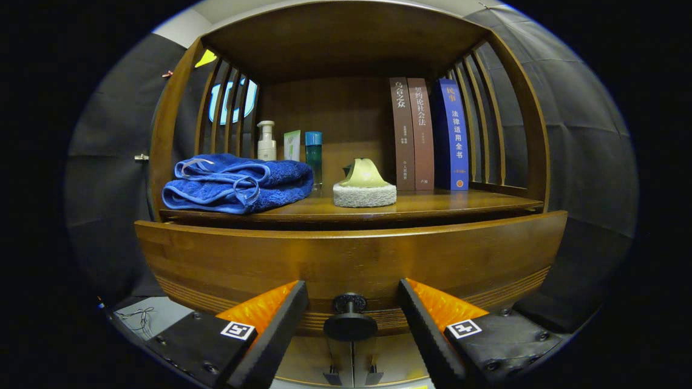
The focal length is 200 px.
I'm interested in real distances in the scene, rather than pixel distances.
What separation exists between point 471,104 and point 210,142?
57.9 centimetres

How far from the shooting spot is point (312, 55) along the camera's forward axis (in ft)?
1.14

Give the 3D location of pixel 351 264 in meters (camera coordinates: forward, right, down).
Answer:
(0.132, 0.003, 0.057)

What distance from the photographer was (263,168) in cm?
20.1

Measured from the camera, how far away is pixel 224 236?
13.3 centimetres

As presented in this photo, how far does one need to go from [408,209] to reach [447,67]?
19.04 inches

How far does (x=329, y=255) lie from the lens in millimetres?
132

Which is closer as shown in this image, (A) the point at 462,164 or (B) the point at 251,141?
(A) the point at 462,164

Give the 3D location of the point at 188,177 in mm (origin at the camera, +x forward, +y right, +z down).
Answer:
(194, -202, -27)

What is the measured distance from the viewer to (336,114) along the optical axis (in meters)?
0.49

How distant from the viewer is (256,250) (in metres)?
0.13

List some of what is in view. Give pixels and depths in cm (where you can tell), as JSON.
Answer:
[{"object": "folded blue towel", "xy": [237, 184]}, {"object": "teal bottle", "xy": [314, 154], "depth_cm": 40.4}, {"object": "white pump bottle", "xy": [266, 141], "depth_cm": 40.0}, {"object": "countertop", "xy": [446, 204]}]

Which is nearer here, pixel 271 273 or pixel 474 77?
pixel 271 273

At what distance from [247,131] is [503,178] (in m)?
0.60

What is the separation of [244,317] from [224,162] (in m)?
0.26

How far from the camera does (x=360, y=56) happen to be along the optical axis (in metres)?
0.36

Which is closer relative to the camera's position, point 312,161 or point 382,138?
point 312,161

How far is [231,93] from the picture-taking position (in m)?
0.34
